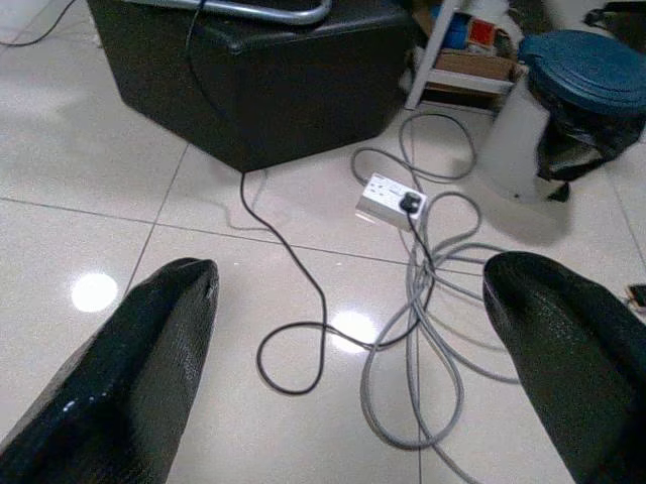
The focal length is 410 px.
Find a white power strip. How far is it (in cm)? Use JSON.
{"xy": [382, 196], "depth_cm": 91.4}
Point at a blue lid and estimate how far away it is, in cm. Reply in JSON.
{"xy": [596, 73], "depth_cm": 77.7}
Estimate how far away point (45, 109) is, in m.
0.988
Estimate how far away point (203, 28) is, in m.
0.696
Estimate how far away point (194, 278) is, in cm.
8.6
